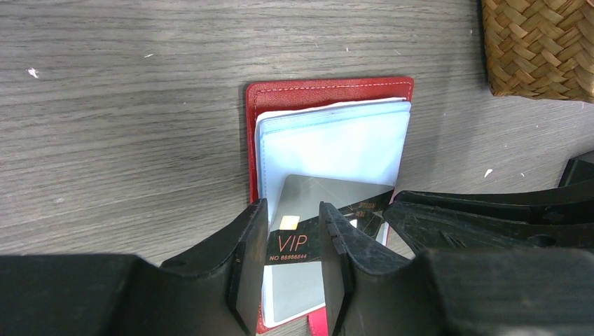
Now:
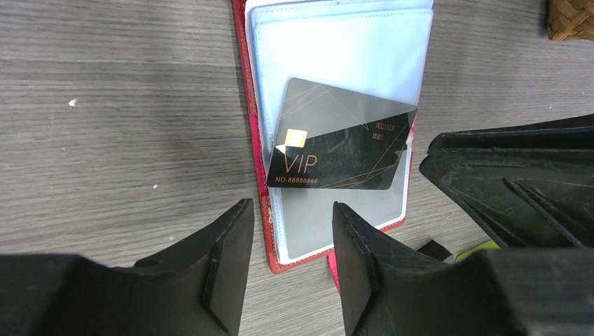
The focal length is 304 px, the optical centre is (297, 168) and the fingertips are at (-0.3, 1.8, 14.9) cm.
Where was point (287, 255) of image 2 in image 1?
[273, 319]
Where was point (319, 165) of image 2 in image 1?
[308, 243]
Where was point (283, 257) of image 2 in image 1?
[269, 320]
